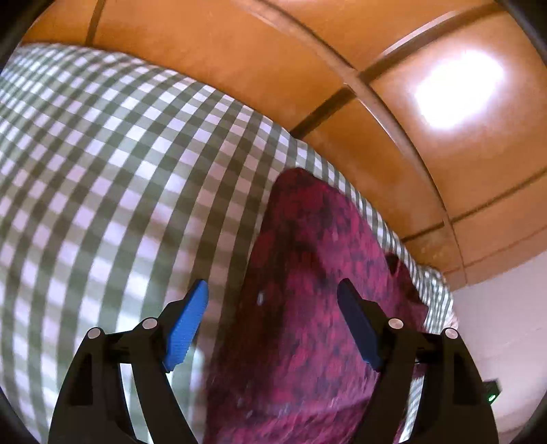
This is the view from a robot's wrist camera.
Question: Check if pixel (422, 228) is closer to camera than pixel (449, 188). (yes/no)
Answer: No.

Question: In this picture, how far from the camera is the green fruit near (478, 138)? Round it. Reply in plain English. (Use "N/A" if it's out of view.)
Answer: N/A

Question: I'd like the distance from the camera to pixel (107, 121). Round it. Reply in plain English.
Answer: Close to 5 inches.

Question: Locate the checked bedcover with one point. (Use "N/A" if it's out of view.)
Answer: (102, 170)

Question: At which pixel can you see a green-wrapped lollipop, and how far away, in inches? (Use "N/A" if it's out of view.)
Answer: N/A

